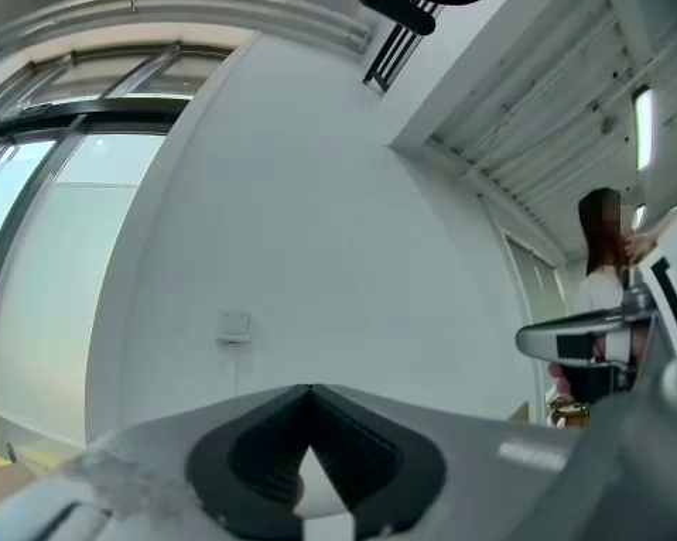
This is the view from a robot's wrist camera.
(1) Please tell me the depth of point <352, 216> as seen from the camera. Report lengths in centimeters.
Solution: 86.1 centimeters
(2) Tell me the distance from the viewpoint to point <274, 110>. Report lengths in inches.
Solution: 37.7 inches
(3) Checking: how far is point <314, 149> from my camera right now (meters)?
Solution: 0.945 meters
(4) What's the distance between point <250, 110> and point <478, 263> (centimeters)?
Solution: 154.2 centimeters
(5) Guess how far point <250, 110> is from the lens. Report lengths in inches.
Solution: 34.7 inches
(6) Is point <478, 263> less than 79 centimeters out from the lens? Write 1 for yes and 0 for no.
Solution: 0
